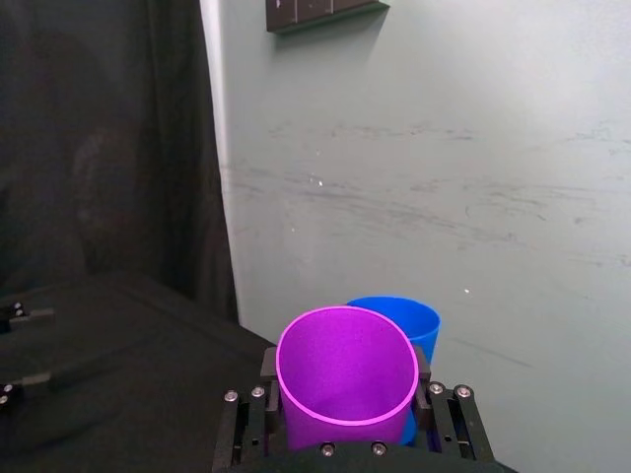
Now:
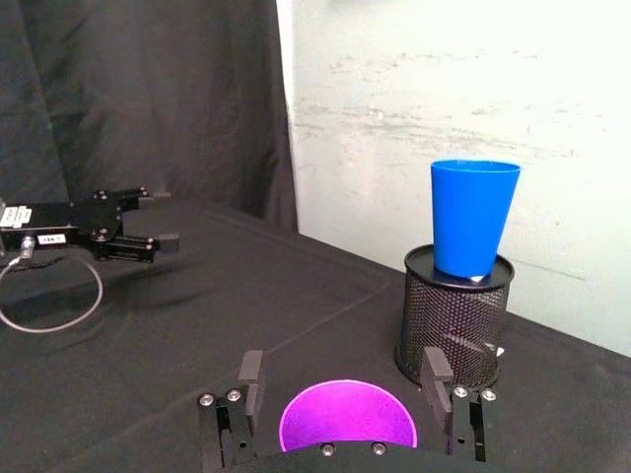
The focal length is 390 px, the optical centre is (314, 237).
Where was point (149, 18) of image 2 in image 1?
[65, 81]
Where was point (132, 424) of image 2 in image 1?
out of view
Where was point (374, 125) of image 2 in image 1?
[315, 193]
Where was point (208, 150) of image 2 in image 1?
[136, 217]
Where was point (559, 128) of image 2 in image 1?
[497, 211]
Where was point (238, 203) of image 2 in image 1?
[172, 271]
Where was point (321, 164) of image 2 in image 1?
[263, 227]
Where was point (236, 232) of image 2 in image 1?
[158, 321]
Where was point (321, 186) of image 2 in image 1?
[264, 251]
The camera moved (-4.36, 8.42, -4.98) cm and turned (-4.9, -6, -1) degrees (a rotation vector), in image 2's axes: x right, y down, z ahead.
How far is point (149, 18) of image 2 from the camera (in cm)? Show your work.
In image 1: (65, 81)
Lens distortion: small
Without the rotation = (65, 81) rotated by (4.9, 6, 1) degrees = (114, 48)
Parallax in x = 114 - 149 = -35 px
Pixels from centre = 114 - 314 = -200 px
Depth = (focal length * move right - pixels from centre * move ahead) / parallax = (390 * (-4.36) - (-200) * (-4.98)) / (-35) = (-1700.4 - 996) / (-35) = -2696.4 / (-35) = 77.0 cm
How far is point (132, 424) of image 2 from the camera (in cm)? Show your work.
In image 1: out of view, so can't triangulate
Depth by eye: about 28.3 cm
